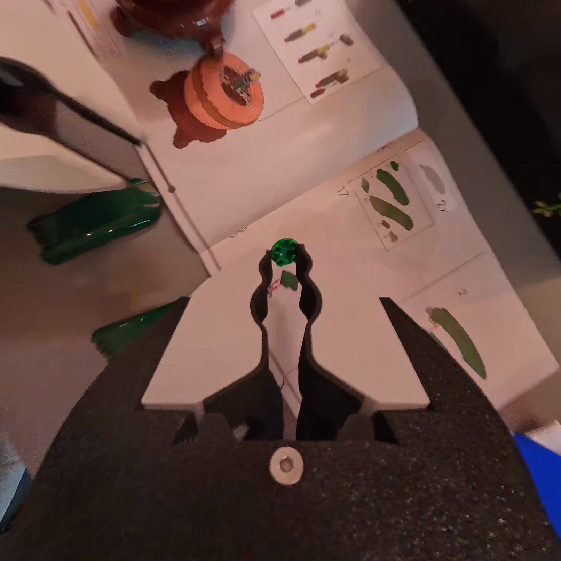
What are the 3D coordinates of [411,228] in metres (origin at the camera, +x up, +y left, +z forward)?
(0.037, -0.092, 0.191)

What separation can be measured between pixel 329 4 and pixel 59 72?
7.55 inches

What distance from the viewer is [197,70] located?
0.617 feet

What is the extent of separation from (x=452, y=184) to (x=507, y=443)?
0.597ft

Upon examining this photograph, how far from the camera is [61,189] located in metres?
0.101

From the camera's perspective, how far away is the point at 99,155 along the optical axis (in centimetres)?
18.8

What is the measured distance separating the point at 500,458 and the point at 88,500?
7.3cm

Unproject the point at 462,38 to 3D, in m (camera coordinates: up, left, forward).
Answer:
(0.150, -0.113, 0.164)

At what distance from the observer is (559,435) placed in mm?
183

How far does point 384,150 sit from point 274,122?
0.255 feet

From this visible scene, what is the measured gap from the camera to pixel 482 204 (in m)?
0.192

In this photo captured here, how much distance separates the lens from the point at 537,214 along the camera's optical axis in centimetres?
18.7

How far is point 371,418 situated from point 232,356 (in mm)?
36

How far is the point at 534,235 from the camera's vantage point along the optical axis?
192 millimetres

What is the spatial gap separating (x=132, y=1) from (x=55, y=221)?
139 mm

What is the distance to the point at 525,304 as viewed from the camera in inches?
7.58

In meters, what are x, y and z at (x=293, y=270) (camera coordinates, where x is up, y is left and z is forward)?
(0.007, -0.010, 0.190)

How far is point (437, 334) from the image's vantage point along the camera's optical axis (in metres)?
0.192
